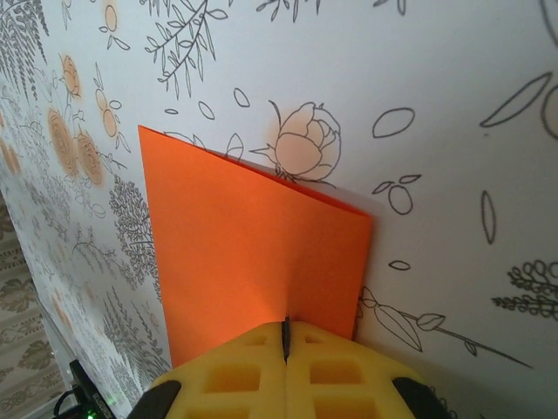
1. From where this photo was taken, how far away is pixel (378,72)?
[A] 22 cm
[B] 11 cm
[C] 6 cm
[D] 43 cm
[C] 6 cm
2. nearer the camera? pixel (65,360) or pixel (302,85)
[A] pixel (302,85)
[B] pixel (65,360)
[A] pixel (302,85)
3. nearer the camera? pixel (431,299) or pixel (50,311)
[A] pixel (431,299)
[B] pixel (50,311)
[A] pixel (431,299)
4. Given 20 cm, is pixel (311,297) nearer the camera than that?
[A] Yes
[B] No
[A] Yes
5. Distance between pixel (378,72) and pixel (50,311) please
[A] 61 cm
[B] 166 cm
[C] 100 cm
[A] 61 cm
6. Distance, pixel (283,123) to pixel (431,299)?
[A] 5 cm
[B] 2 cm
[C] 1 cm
[A] 5 cm
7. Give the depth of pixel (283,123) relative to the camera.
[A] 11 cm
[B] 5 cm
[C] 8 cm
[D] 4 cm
[C] 8 cm
